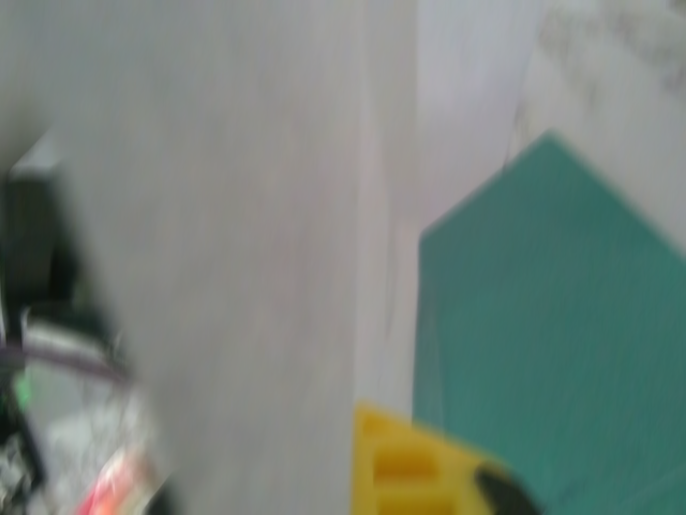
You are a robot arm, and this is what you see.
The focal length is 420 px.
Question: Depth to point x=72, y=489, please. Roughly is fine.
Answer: 407 millimetres

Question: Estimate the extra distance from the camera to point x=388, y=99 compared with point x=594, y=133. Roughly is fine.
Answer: 63 millimetres

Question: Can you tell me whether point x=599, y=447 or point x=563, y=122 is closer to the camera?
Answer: point x=599, y=447

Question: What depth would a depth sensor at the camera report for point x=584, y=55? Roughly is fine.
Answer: 350 millimetres

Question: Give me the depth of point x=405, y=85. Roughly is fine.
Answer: 394 millimetres

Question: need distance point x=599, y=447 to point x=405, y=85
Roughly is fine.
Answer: 333 millimetres

